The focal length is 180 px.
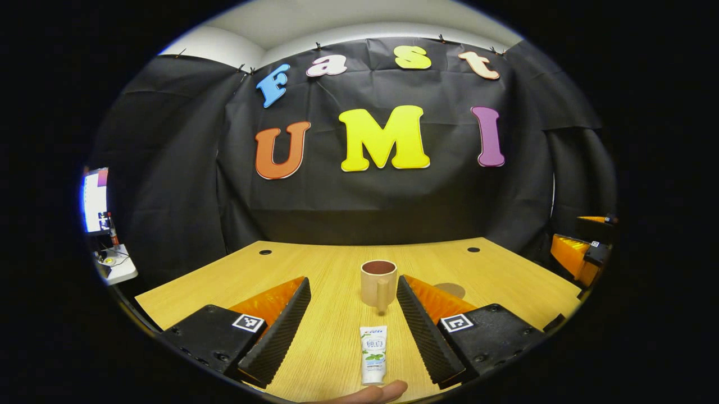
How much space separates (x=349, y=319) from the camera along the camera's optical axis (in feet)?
0.929

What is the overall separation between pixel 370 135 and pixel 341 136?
0.388 ft

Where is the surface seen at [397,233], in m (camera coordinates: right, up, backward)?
(0.159, -0.116, -0.688)

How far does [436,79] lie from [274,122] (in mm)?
809

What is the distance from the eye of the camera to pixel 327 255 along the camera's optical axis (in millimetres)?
622

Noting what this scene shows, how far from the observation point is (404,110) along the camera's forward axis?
60.5cm

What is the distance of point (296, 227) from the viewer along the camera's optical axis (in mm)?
739

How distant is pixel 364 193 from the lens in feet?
2.194

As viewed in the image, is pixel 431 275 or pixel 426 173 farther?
pixel 426 173

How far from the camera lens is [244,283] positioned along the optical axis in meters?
0.380

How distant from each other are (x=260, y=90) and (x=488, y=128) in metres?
1.204

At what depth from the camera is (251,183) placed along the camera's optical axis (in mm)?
755

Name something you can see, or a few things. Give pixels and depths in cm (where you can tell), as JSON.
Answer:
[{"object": "coaster", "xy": [453, 290], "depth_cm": 34.8}, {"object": "toothpaste", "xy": [374, 354]}, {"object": "cup", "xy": [378, 282], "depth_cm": 30.6}, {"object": "desk", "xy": [505, 270]}]

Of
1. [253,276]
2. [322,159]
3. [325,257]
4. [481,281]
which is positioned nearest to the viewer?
[481,281]

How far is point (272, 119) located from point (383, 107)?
1.780 ft

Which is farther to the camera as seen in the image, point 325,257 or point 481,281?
point 325,257

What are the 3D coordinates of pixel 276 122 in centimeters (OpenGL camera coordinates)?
(-39.8, 47.6, -72.8)

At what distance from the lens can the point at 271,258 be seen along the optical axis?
22.61 inches
